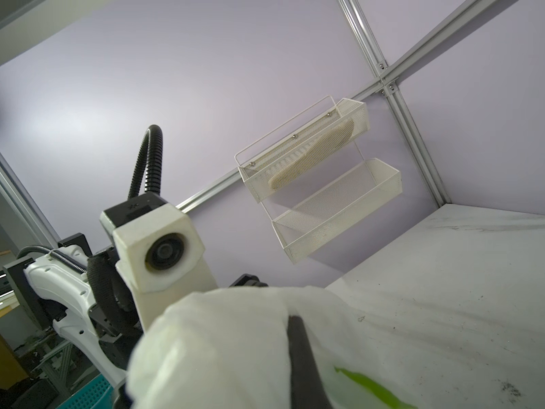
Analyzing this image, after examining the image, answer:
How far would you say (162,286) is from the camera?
126 mm

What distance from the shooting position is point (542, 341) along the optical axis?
0.27 metres

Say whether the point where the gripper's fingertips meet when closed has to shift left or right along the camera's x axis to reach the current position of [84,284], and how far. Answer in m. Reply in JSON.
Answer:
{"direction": "left", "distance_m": 0.257}

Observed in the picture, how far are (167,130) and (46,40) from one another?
37.0 cm

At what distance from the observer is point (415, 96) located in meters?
0.58

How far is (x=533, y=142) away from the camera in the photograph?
1.273 feet

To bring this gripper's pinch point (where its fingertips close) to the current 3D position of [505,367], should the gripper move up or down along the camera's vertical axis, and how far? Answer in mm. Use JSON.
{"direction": "down", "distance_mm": 139}

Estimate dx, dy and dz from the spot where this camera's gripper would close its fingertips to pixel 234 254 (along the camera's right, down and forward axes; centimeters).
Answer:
(-11.3, 8.9, 59.0)

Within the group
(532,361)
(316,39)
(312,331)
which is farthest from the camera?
(316,39)

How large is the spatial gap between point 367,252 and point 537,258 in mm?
374

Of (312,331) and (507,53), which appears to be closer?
(312,331)

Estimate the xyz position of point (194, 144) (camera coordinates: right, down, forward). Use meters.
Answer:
(-0.216, -0.160, 0.652)

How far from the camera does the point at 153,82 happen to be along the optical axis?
0.64m

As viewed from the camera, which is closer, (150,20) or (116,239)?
(116,239)

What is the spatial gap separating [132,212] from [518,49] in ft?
1.88

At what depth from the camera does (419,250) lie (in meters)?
0.55

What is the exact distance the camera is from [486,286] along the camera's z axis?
367 millimetres

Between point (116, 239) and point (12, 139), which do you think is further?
point (12, 139)

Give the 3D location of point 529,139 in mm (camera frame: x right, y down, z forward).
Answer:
(472, -111, 392)

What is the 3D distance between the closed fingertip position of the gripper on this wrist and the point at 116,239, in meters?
0.09

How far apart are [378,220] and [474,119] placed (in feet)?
1.08

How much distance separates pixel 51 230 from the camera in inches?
26.16

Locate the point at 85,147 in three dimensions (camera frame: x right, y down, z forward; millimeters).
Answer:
(-505, -146, 647)

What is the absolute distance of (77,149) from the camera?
25.47 inches

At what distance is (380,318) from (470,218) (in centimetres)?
33.1

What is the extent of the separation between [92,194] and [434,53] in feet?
3.00

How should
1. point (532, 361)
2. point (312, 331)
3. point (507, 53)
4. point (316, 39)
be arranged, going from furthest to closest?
point (316, 39)
point (507, 53)
point (532, 361)
point (312, 331)
